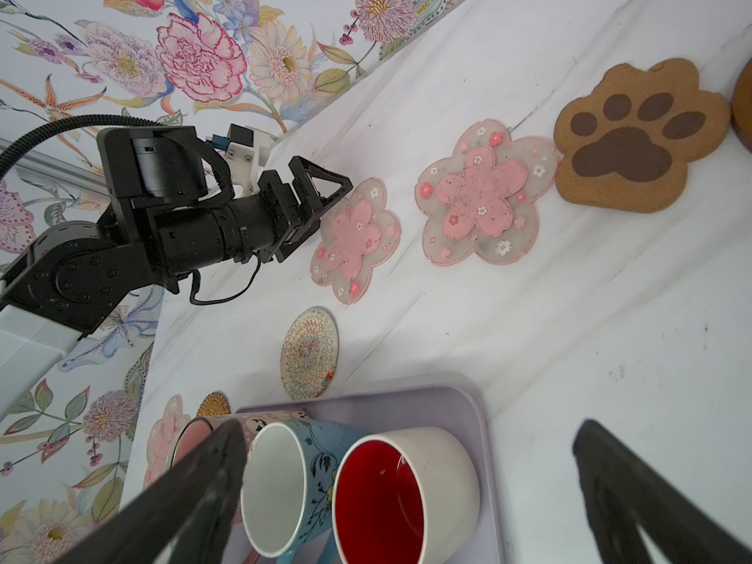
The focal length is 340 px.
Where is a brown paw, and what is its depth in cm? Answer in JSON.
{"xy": [646, 124], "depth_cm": 26.3}
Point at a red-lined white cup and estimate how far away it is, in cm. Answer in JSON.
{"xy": [406, 494], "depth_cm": 28.6}
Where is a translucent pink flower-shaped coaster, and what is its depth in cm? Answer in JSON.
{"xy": [476, 190], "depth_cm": 34.5}
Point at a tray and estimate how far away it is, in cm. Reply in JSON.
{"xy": [436, 405], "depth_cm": 29.9}
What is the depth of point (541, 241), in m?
0.29
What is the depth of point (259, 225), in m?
0.36
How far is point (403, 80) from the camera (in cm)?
46.9
